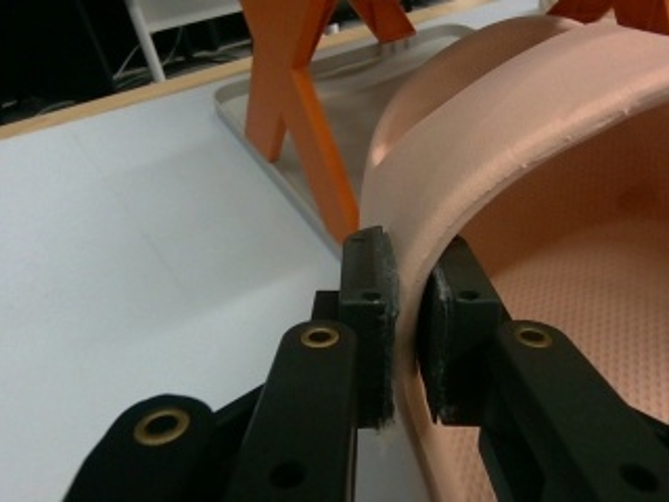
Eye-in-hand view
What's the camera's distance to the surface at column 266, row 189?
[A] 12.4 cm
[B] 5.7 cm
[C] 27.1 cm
C
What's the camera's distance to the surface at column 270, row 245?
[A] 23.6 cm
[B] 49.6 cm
A
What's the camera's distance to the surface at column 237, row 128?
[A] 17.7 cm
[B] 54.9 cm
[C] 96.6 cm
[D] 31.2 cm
D
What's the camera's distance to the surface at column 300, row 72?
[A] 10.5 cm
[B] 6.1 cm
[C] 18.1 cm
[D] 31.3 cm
C
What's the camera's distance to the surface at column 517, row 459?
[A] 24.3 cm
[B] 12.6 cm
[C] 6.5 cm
C
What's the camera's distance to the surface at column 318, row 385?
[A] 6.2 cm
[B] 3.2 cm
A
